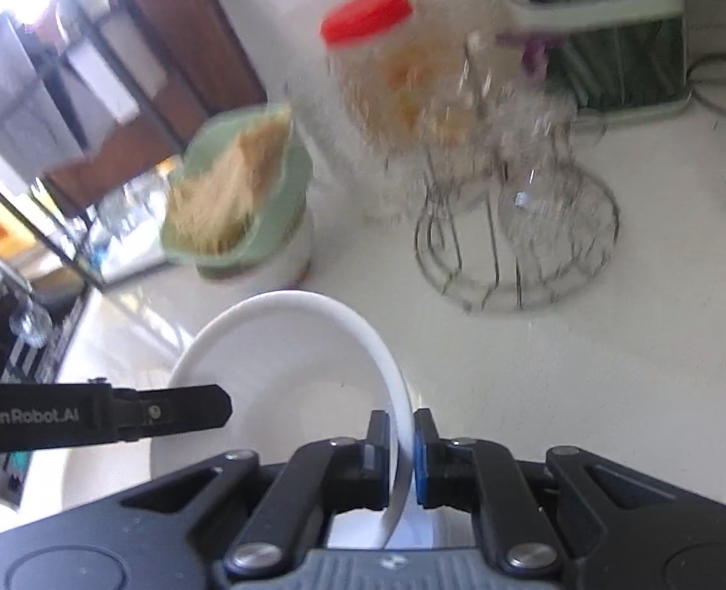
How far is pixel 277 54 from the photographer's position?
0.48m

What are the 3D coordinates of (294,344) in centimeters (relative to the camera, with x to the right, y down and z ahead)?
(-2.6, 1.9, 17.2)

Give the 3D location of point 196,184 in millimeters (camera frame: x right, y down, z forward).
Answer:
(-150, -98, 391)

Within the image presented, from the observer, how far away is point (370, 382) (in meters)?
0.16

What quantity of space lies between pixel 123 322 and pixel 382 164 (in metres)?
0.39

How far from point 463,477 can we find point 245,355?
11.1cm

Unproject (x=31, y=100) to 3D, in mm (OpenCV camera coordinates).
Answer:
(-359, -208, 375)

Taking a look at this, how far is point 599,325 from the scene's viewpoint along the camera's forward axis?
29.2 centimetres

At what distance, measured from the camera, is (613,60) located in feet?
1.13

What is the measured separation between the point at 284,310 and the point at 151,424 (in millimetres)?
64

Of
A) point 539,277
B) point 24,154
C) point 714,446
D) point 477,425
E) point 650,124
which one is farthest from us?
point 24,154

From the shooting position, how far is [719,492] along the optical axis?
19.3 centimetres

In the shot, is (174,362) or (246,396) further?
(174,362)

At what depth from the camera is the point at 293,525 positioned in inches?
2.45

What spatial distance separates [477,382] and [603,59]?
1.025 feet

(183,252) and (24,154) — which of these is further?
(24,154)

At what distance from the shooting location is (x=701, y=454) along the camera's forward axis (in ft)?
0.69

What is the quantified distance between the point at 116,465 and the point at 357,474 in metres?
0.40

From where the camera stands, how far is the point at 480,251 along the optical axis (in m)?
0.37

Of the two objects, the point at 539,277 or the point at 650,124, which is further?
the point at 650,124

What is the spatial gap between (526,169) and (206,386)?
0.709 ft

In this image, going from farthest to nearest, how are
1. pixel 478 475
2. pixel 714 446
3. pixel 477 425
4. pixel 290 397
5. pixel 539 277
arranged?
1. pixel 539 277
2. pixel 477 425
3. pixel 714 446
4. pixel 290 397
5. pixel 478 475

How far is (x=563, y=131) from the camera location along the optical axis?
0.25 m
